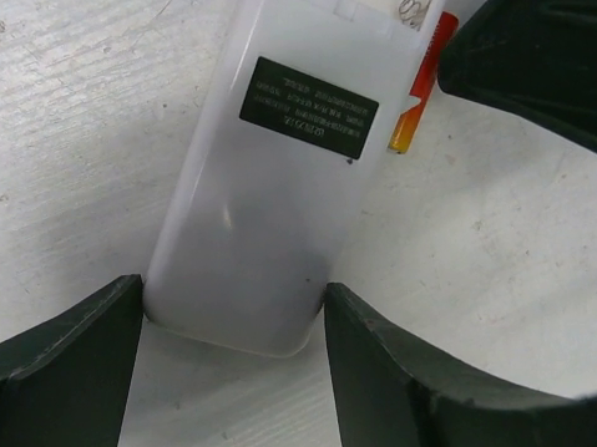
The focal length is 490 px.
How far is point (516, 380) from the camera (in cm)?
19.4
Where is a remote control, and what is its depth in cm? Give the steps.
Location: (282, 167)
Edges: (207, 96), (379, 156)
Apparent size = sqrt((379 - 207)**2 + (156 - 96)**2) = 182 px
Actual size ~ 5.1 cm
Distance from the camera = focal length * actual size / apparent size = 490 * 5.1 / 182 = 13.7 cm
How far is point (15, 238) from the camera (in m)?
0.142
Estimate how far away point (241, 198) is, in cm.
13.5
